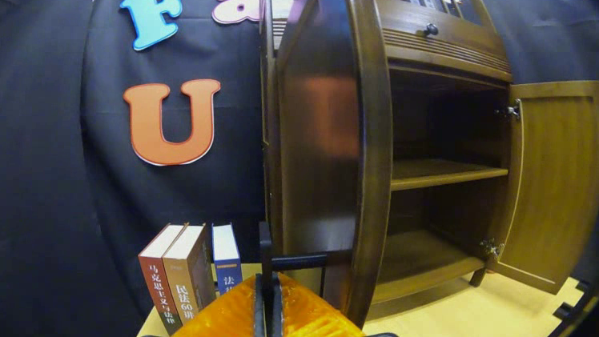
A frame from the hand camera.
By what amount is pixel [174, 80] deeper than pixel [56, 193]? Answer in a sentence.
It's 25.3 cm farther away.
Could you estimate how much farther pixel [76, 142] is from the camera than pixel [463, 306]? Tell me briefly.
Around 7.1 cm deeper.
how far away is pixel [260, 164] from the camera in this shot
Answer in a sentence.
It's about 82.1 cm away.
